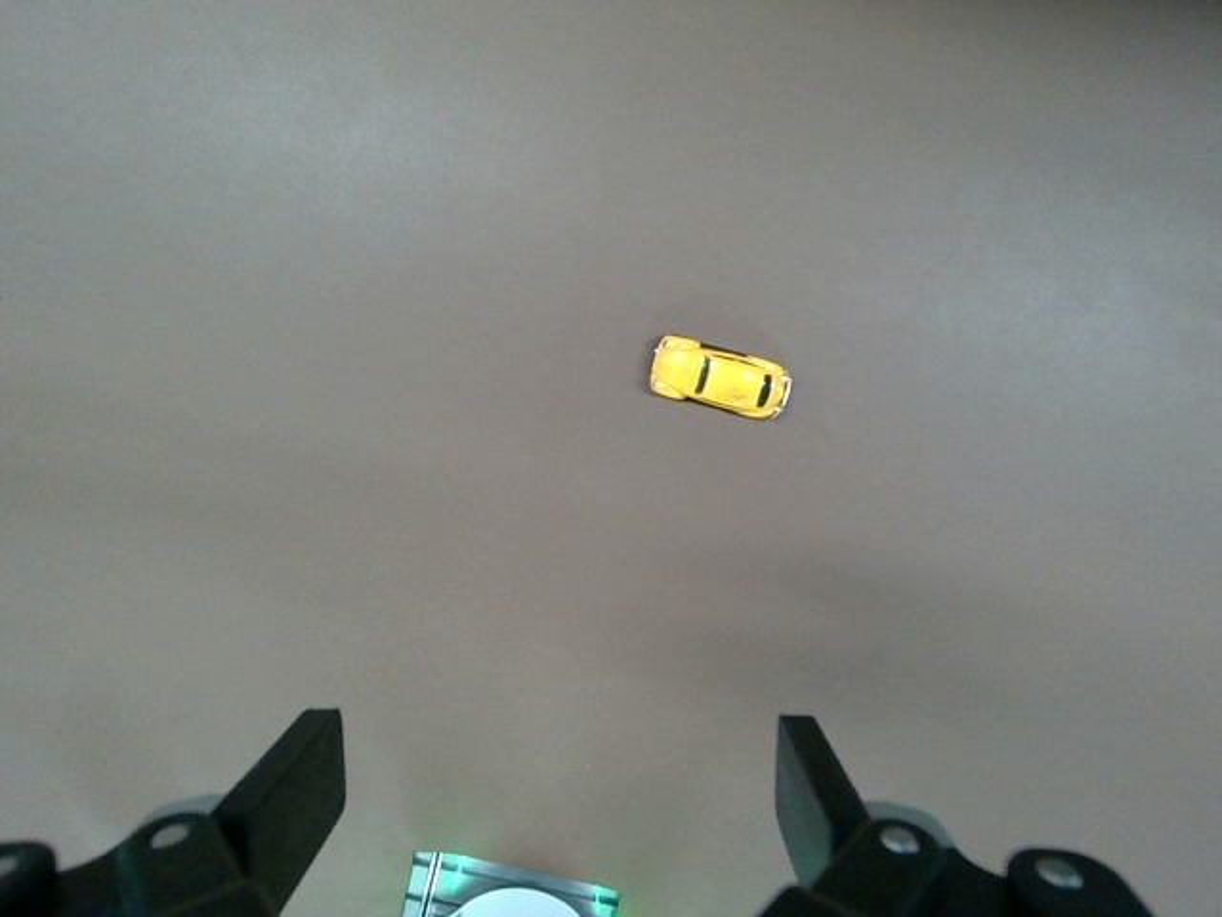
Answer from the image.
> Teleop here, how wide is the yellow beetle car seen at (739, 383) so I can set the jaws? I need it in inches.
1.7 inches
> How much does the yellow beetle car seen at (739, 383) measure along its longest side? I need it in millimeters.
107 millimeters
